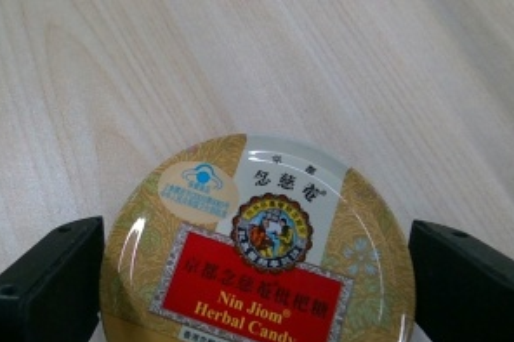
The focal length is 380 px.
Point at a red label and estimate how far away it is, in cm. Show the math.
Pixel: (275, 308)
Edge pixels: (176, 268), (335, 324)
Size in pixels = sqrt((335 - 176)**2 + (324 - 268)**2) = 169 px
Physical size ~ 3.6 cm
Distance = focal length * physical size / size in pixels = 380 * 3.6 / 169 = 8.1 cm
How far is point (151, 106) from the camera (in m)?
0.118
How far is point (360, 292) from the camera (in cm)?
8.2
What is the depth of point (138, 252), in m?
0.084
